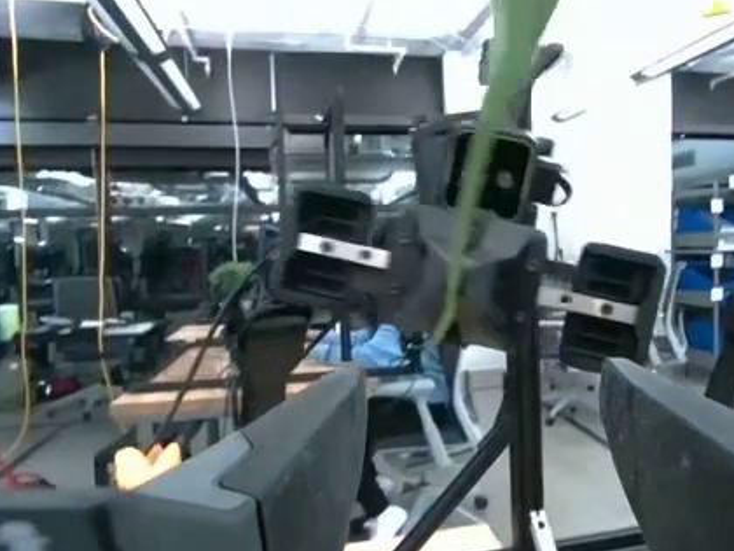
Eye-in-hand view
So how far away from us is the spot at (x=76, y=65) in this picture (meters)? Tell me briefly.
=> Approximately 4.76 metres.
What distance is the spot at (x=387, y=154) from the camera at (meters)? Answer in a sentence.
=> I'd estimate 5.23 metres.
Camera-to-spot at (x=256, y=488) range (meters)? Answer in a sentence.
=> The depth is 0.06 metres.
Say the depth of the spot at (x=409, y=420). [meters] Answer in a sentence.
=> Its depth is about 2.39 metres.
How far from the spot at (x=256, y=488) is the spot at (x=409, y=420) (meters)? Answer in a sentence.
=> That's roughly 2.41 metres.
